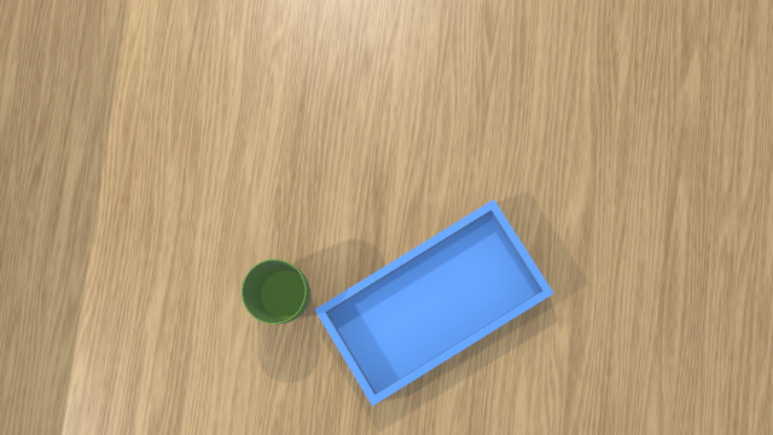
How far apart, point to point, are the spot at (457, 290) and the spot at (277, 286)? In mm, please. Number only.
159

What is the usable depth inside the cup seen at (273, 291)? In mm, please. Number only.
61

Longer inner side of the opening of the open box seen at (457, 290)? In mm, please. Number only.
167

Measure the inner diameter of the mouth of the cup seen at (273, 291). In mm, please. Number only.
51

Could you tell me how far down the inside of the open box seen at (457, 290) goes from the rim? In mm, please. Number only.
25

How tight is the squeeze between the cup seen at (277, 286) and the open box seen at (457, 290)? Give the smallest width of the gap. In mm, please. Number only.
7

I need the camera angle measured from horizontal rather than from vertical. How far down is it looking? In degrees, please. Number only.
82

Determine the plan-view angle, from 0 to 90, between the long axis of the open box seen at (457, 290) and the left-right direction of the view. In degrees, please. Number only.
31

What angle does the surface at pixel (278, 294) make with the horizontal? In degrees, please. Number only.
0

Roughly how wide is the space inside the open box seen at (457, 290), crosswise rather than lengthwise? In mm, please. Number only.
82

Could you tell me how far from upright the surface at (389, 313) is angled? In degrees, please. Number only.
90

